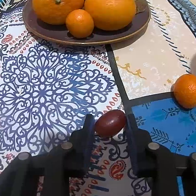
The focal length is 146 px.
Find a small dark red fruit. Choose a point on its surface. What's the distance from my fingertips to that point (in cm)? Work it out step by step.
Where the fingertips would meet: at (110, 119), depth: about 13.1 cm
Small dark red fruit: at (110, 123), depth: about 11.3 cm
Ahead = object depth - fingertip depth = 11.3 - 13.1 = -1.8 cm
Right of the fingertips: about -0.1 cm
Down from the fingertips: about -0.2 cm
Distance = sqrt(ahead^2 + right^2 + down^2) = sqrt((-1.8)^2 + (-0.1)^2 + (-0.2)^2) = 1.8 cm
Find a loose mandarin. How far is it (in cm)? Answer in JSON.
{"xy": [188, 90], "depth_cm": 13.1}
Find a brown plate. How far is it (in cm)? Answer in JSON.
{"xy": [134, 30], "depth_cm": 17.1}
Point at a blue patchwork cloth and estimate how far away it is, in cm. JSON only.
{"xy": [44, 90], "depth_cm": 13.3}
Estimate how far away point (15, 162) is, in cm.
5.7
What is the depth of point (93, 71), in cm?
15.1
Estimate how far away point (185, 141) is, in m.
0.125
